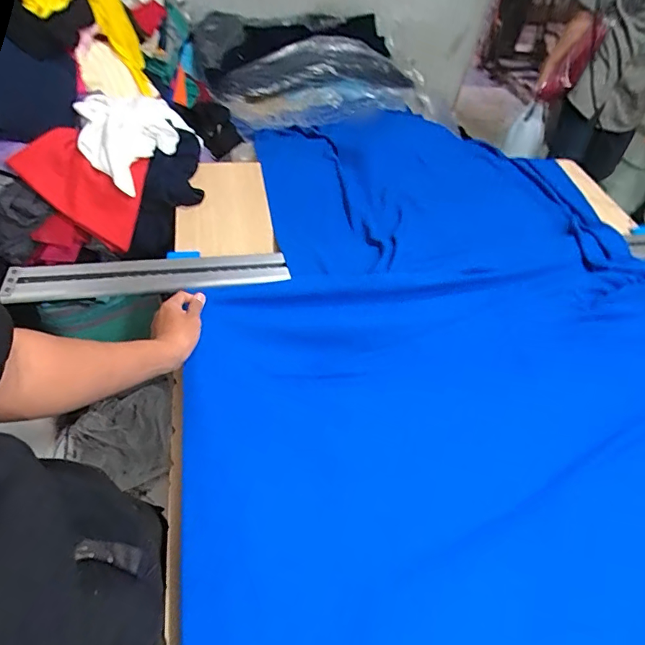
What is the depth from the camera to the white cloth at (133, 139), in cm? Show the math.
Edge pixels: (73, 106), (194, 133)
Physical span parallel to the image plane: about 31.5 cm
Apparent span = sqrt((194 - 73)^2 + (133 - 106)^2) = 124 px
Focal length: about 450 px
Depth = focal length * physical span / apparent span = 450 * 31.5 / 124 = 114.3 cm
